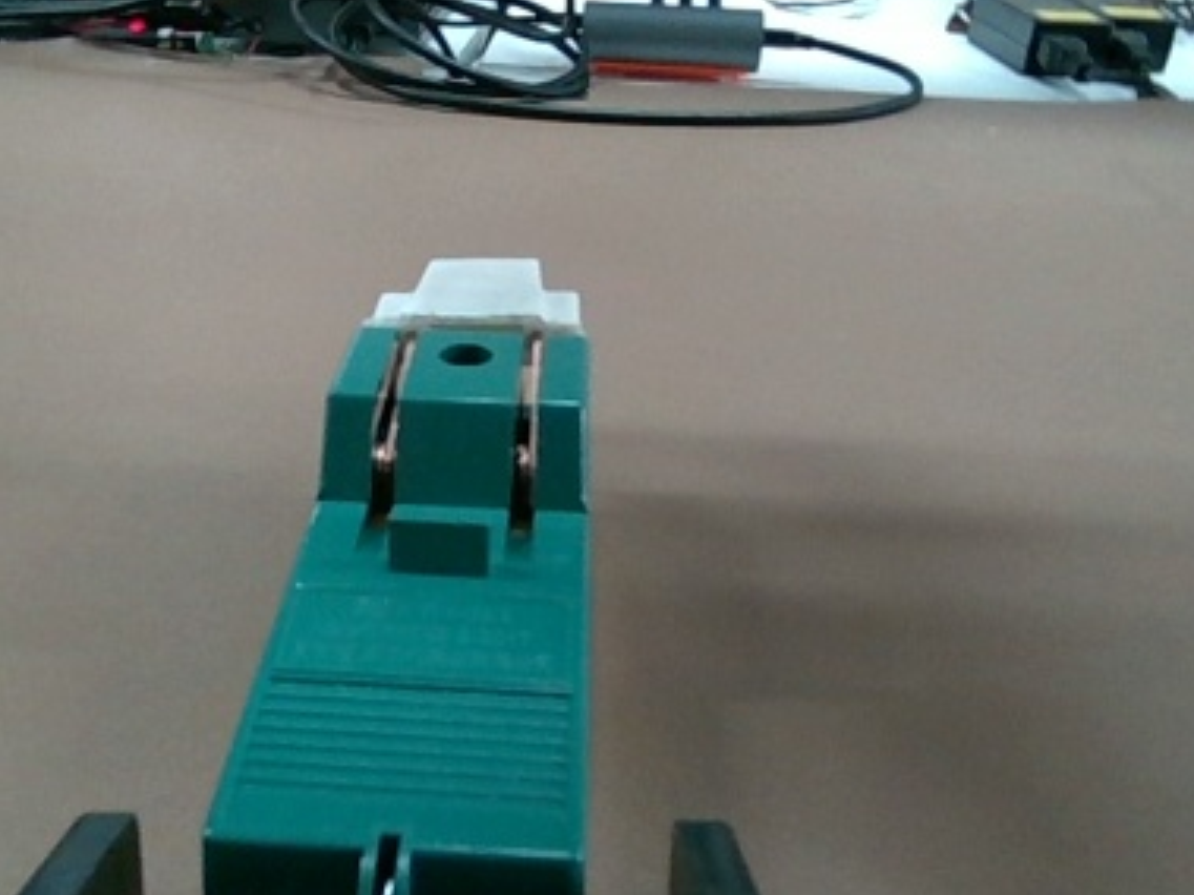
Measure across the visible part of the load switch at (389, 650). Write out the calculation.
True size: about 4.3 cm
Edge pixels: (267, 648), (591, 655)
Size in the image = sqrt((591 - 267)^2 + (655 - 648)^2) = 324 px
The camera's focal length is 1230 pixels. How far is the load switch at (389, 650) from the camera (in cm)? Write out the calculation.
Depth = focal length * true size / size in the image = 1230 * 4.3 / 324 = 16.3 cm
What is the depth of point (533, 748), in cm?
14.7
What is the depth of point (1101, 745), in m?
0.194
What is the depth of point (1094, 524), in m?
0.252
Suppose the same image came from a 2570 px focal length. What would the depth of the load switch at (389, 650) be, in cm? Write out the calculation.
Depth = focal length * true size / size in the image = 2570 * 4.3 / 324 = 34.1 cm
